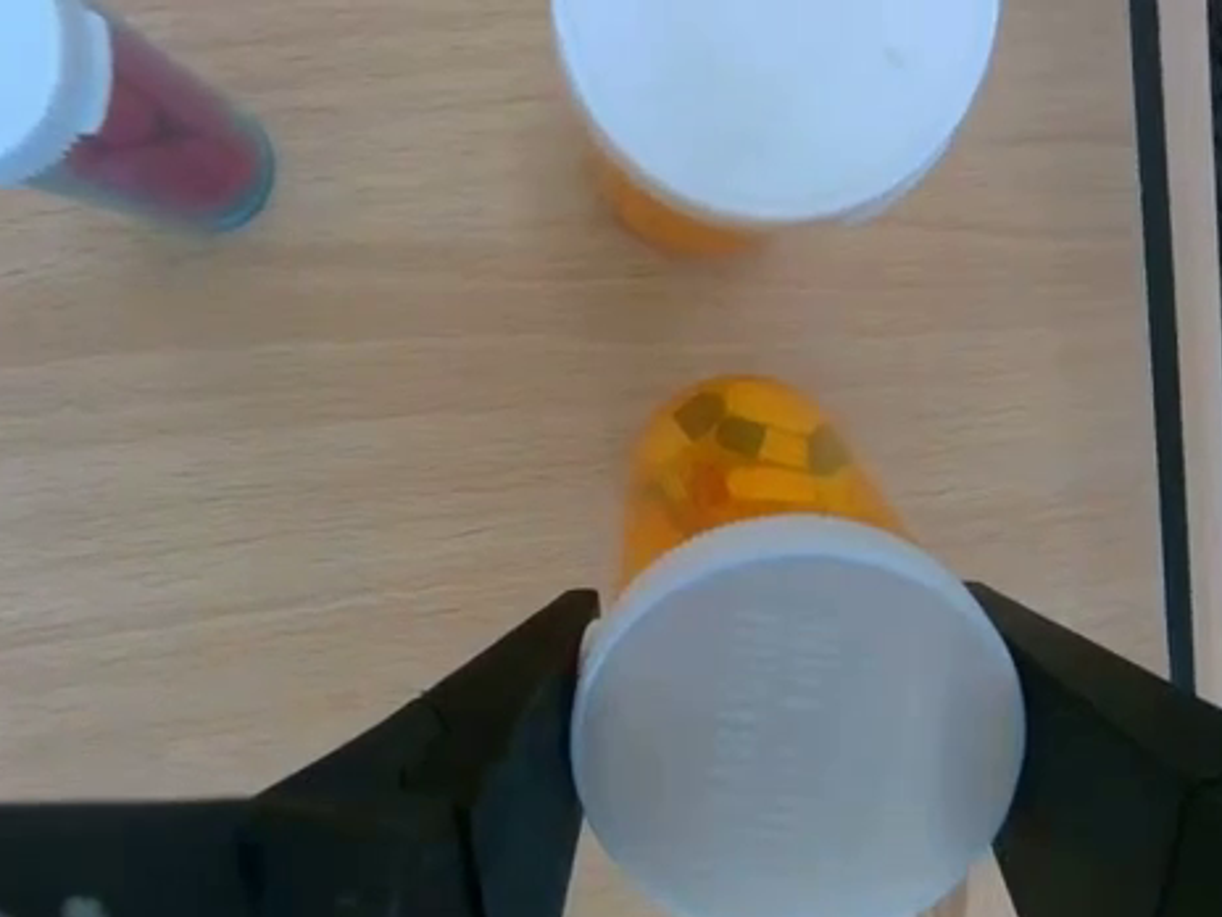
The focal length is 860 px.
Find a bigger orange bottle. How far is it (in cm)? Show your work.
Location: (767, 119)
Edge pixels: (588, 126), (957, 126)
Span in the image = 957 - 588 = 369 px
True span ≈ 3.7 cm
Distance from the camera = focal length × true span / span in the image = 860 × 3.7 / 369 = 8.6 cm
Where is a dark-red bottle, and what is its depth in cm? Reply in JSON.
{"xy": [53, 111], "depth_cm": 8.3}
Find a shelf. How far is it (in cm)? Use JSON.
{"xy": [304, 475], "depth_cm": 14.6}
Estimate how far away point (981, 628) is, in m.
0.077
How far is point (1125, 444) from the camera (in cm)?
16.6
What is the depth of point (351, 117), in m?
0.138
